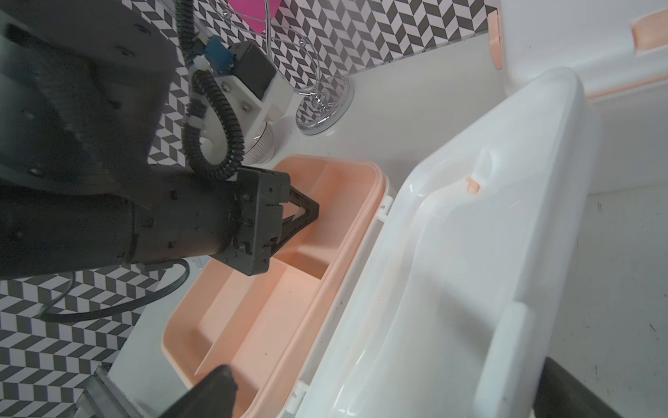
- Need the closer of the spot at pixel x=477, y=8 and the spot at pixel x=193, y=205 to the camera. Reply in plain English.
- The spot at pixel x=193, y=205 is nearer the lens.
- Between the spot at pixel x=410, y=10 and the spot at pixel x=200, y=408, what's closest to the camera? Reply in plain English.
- The spot at pixel x=200, y=408 is the nearer one.
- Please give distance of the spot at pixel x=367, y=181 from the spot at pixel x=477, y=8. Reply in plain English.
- About 0.39 m.
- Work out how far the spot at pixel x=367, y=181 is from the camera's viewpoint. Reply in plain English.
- 0.28 m, roughly.
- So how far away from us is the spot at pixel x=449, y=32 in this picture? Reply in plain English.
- 0.51 m.
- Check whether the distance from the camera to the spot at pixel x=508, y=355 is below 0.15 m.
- yes
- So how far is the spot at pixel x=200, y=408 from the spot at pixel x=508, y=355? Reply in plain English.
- Just about 0.08 m.
